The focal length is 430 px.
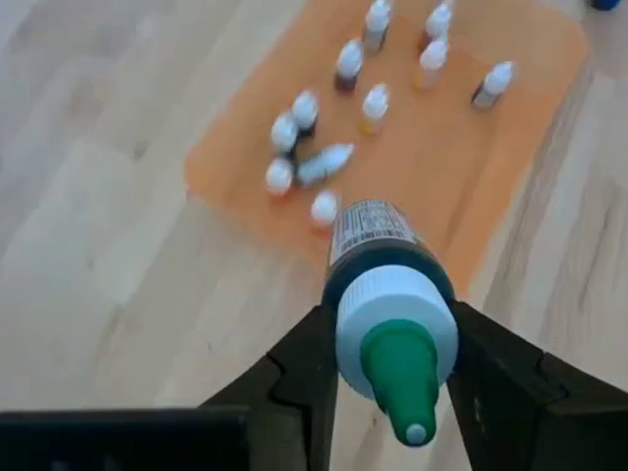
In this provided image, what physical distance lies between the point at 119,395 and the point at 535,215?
1.107ft

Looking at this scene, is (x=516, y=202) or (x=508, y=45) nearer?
(x=516, y=202)

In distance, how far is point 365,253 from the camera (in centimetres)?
10.3

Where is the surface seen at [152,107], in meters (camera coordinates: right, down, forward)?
(-0.125, -0.100, 0.341)

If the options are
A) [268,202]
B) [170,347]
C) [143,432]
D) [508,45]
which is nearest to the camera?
[143,432]

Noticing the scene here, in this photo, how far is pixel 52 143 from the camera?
329mm

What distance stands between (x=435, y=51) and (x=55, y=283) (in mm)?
322

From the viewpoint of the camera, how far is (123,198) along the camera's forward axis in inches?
12.65

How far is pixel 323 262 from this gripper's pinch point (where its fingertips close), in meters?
0.209

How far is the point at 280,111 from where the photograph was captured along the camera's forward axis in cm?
34.6

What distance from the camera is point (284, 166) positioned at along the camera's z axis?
0.287 m

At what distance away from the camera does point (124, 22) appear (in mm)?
358

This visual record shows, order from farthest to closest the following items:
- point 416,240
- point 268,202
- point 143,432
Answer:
point 268,202 → point 416,240 → point 143,432

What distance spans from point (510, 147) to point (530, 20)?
0.138m

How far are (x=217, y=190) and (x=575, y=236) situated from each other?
0.950 feet

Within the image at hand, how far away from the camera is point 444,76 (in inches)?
14.29

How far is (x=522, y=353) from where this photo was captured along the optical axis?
0.071m

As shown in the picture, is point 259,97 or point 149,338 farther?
point 259,97

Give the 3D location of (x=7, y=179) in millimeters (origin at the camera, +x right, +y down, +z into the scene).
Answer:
(-220, -40, 320)

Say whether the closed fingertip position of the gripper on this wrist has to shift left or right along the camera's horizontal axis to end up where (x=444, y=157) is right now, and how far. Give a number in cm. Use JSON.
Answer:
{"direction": "right", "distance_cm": 8.9}

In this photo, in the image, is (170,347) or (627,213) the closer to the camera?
(170,347)

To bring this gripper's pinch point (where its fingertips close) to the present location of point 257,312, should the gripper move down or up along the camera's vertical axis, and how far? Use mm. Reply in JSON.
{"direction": "down", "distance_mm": 34}

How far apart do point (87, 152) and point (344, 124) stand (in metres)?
0.197

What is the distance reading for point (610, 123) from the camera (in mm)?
362

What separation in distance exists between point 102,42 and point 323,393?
0.373 metres

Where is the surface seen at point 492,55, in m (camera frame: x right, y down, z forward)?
(0.162, -0.163, 0.372)

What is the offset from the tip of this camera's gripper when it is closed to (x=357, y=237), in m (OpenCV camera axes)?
(-0.006, -0.020, 0.008)
